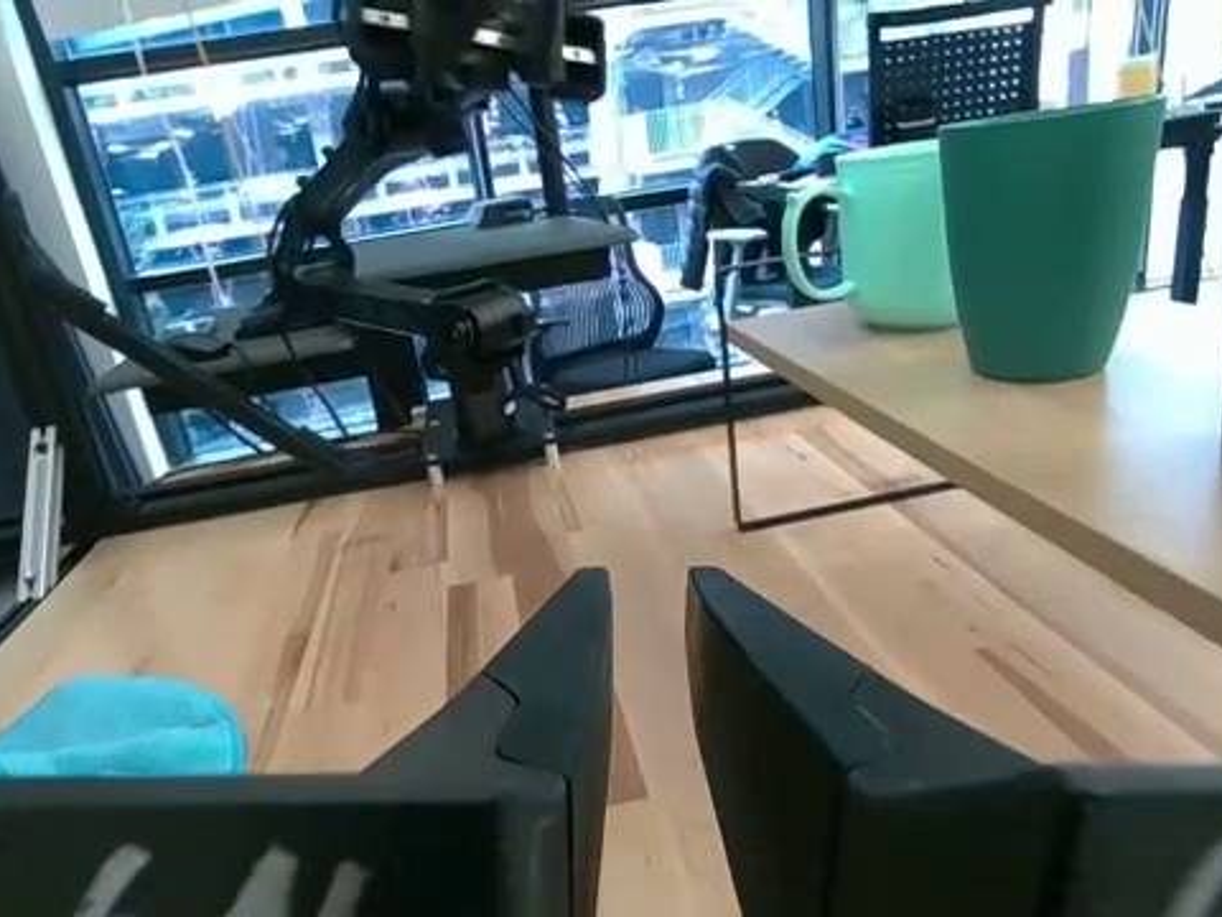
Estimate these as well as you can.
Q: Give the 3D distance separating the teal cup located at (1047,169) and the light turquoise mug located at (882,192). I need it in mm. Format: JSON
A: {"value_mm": 125}
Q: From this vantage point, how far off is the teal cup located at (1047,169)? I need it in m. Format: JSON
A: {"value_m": 0.304}
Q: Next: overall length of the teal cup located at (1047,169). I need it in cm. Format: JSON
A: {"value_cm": 10.6}
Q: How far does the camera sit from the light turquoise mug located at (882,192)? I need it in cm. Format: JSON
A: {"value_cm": 42.4}
